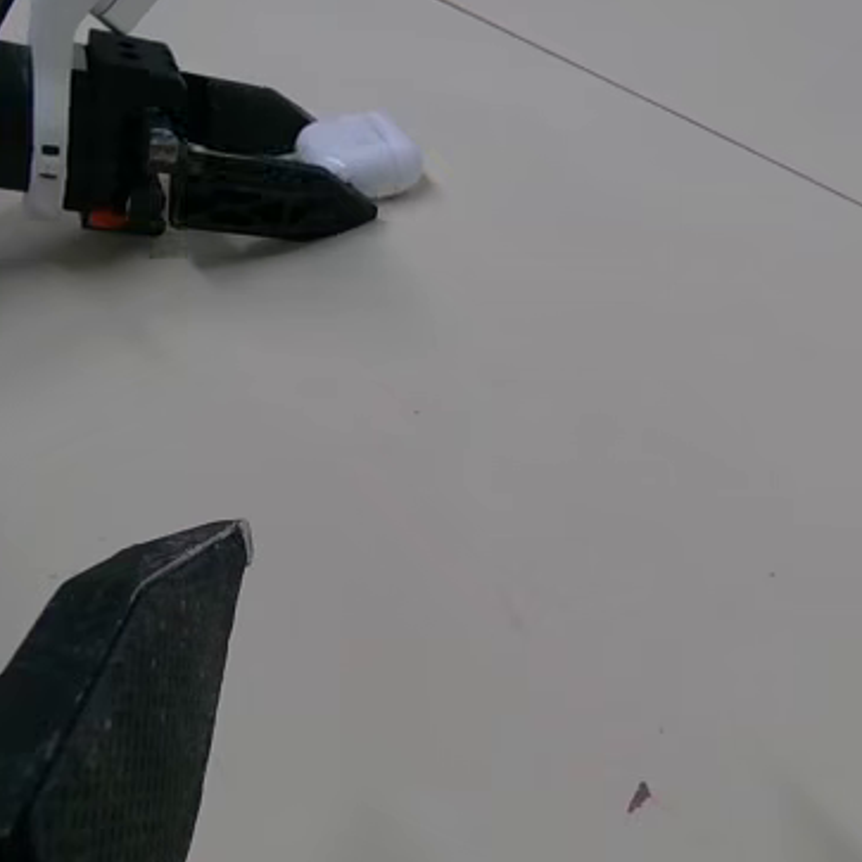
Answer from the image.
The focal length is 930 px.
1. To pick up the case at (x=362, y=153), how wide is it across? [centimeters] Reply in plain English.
The real-world width of the case at (x=362, y=153) is close to 4.8 centimeters.
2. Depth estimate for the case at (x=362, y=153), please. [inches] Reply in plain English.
The camera is separated from the case at (x=362, y=153) by 13.8 inches.
